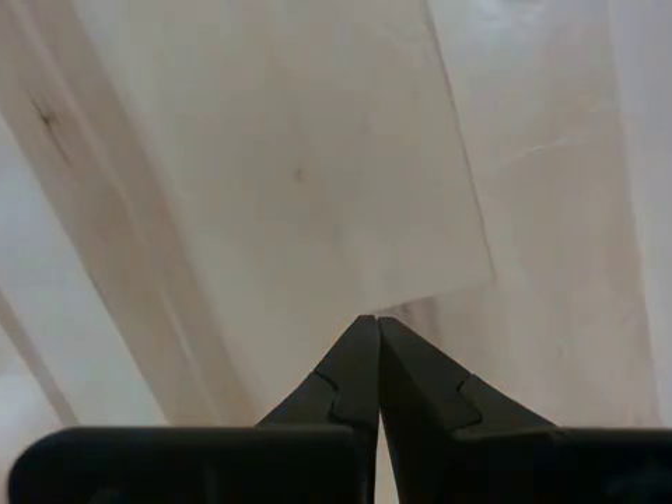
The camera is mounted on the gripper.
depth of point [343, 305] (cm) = 15.6
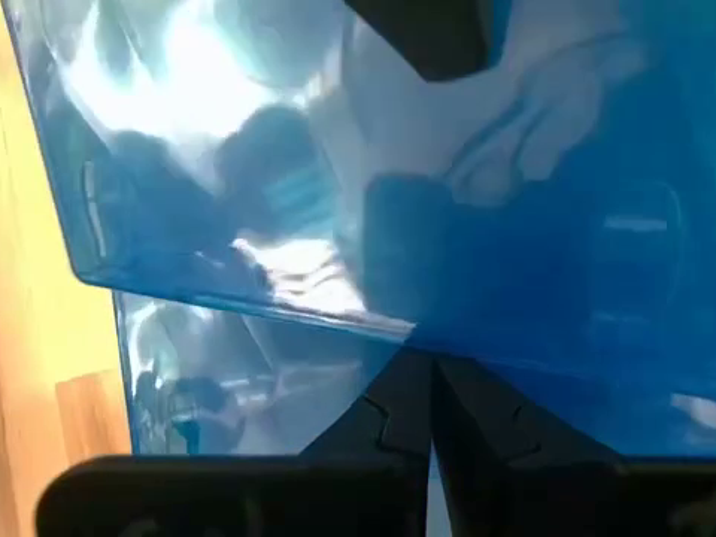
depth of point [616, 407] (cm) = 9.5
